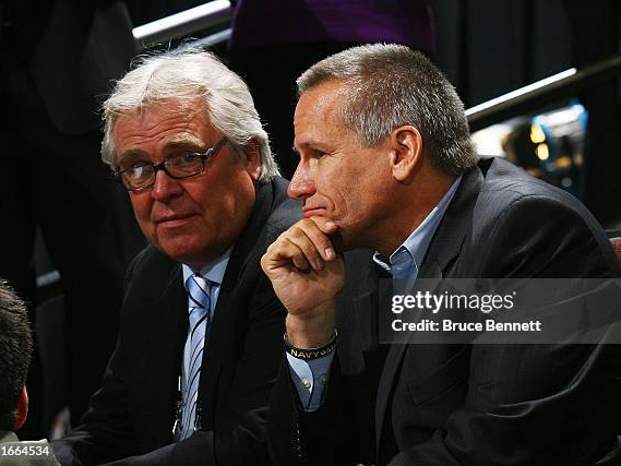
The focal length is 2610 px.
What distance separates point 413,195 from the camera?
14.0 feet

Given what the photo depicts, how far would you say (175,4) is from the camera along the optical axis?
813 cm

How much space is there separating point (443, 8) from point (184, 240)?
3.69 meters

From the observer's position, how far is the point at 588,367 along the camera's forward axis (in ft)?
12.4

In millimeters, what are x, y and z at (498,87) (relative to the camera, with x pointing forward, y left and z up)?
(8951, -645, 499)

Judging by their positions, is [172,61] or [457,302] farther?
[172,61]

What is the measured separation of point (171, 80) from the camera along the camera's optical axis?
507cm

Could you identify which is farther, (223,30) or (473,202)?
(223,30)

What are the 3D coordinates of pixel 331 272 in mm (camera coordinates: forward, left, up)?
(4387, -35, -66)

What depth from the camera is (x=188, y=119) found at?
504 cm

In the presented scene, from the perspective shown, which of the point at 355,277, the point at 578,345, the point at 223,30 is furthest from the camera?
the point at 223,30

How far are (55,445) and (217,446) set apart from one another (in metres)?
0.58

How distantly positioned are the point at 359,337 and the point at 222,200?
0.71m

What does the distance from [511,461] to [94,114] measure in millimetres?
2498

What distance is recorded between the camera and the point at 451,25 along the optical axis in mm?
8624

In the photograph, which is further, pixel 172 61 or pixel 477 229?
pixel 172 61

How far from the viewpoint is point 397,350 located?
4.16m

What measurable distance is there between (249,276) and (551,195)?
1.10 metres

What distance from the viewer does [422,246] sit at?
429 cm

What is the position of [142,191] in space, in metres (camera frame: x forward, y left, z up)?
(5.09, 0.33, 0.08)

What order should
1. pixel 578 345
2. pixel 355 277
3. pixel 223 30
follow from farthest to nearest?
pixel 223 30
pixel 355 277
pixel 578 345

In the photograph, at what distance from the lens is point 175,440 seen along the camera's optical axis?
16.7 feet

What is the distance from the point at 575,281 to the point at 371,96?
550mm
